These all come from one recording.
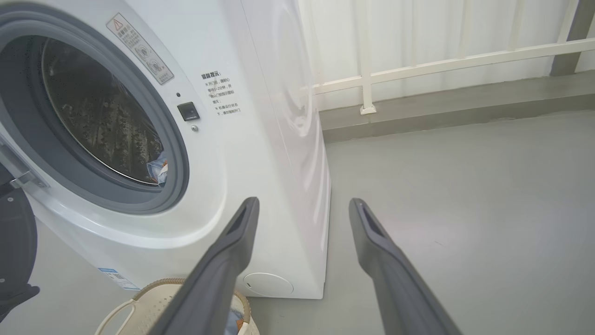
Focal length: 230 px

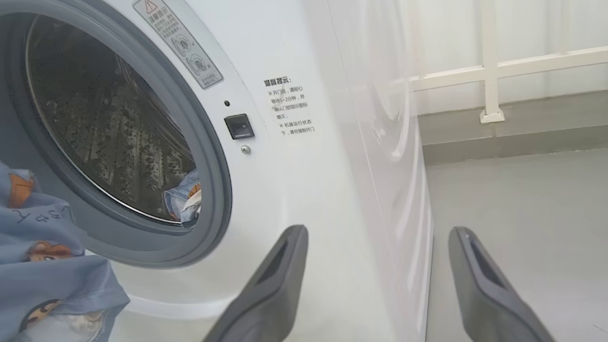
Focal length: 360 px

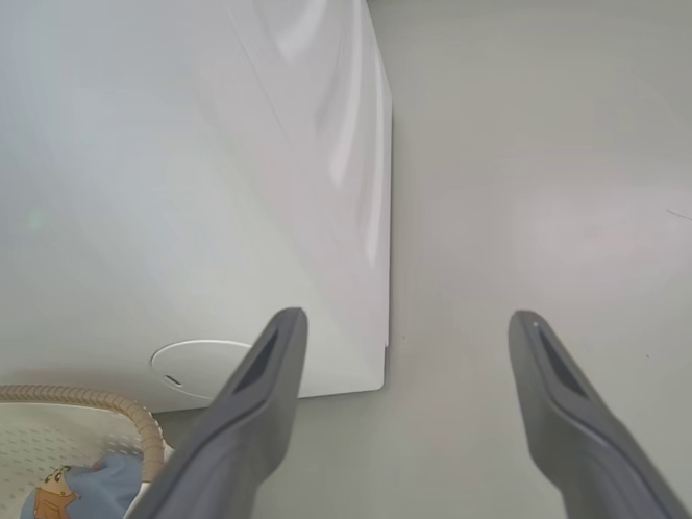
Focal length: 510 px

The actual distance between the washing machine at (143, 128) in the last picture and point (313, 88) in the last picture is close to 0.169 m.
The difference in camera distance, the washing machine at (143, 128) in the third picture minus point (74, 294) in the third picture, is -0.112 m.
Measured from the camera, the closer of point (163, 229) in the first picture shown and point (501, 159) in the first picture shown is point (163, 229) in the first picture shown.
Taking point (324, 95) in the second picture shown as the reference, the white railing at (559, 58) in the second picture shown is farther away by 0.537 m.
